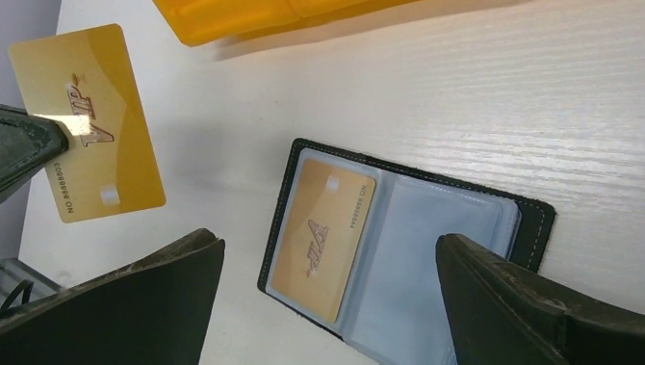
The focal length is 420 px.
Can you tell me which is farther away, the spot at [220, 178] or the spot at [271, 247]?
spot at [220, 178]
